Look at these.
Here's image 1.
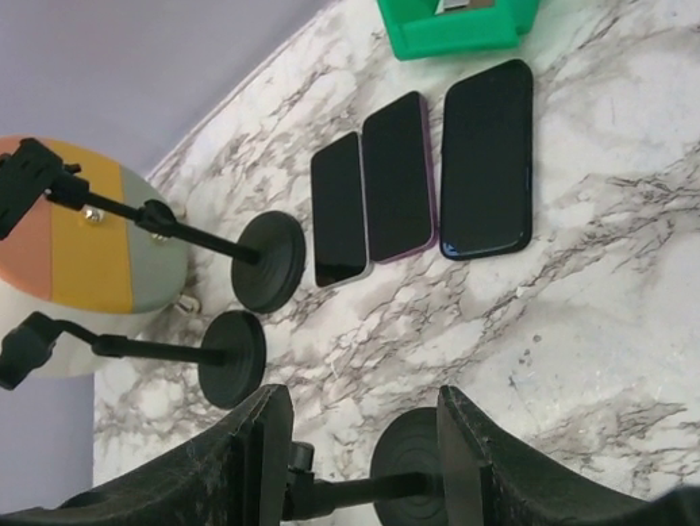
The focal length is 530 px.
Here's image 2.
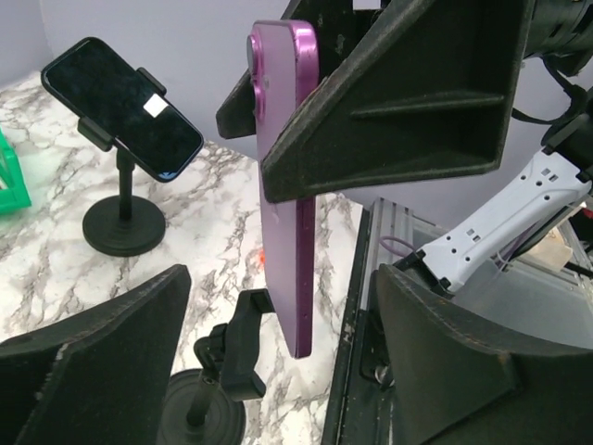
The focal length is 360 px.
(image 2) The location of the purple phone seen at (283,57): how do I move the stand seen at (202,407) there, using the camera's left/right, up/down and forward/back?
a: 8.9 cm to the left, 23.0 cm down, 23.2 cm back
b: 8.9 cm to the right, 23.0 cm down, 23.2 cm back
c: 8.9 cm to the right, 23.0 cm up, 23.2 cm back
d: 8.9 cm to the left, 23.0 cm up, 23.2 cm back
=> c
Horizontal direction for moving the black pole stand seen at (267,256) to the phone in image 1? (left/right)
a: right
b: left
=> a
